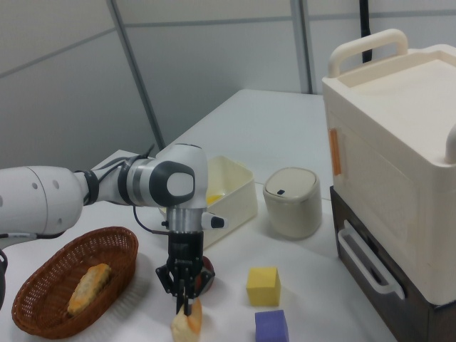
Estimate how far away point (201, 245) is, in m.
0.906
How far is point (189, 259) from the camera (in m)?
0.905
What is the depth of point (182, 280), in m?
0.919
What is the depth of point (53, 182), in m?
0.623
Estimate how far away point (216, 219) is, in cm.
91.3
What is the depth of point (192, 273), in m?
0.903
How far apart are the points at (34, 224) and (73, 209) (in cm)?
6.0
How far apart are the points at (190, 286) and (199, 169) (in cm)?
24.7
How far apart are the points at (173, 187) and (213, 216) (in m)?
0.137
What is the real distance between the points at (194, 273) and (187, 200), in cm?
15.7
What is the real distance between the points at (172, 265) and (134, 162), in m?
0.239
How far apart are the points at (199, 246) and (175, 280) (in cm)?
8.9
